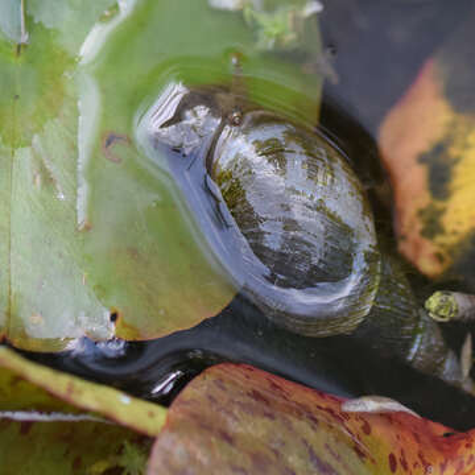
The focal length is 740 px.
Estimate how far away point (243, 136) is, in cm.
8.5
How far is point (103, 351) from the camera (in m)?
0.09
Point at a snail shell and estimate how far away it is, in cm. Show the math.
Pixel: (292, 227)
Opposite edges: (165, 93), (469, 391)
Size in the image = √((469 - 165)² + (391 - 93)²) = 426 px
Physical size ≈ 5.0 cm
Depth = focal length × physical size / size in the image = 740 × 5.0 / 426 = 8.7 cm
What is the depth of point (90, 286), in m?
0.08
